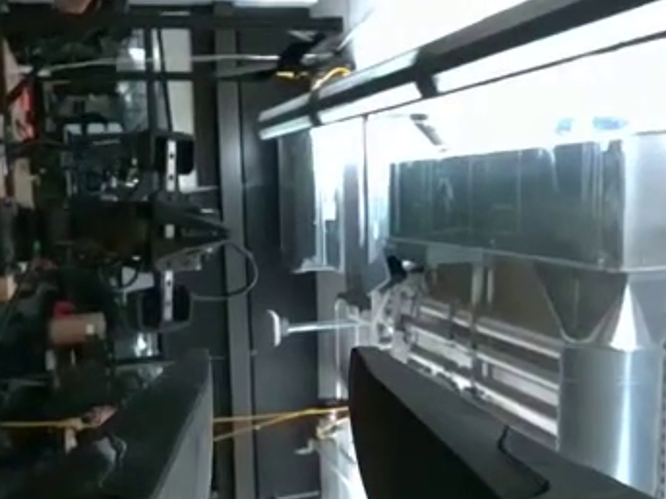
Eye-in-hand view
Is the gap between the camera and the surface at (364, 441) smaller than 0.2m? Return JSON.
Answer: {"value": true}
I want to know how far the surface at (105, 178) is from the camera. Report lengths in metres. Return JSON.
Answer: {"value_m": 0.60}
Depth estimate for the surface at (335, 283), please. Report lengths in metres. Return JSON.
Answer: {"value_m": 4.00}
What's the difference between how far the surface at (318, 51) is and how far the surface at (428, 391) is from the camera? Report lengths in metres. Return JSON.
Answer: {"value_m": 3.08}
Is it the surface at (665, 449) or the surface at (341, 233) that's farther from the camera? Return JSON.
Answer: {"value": "surface at (341, 233)"}
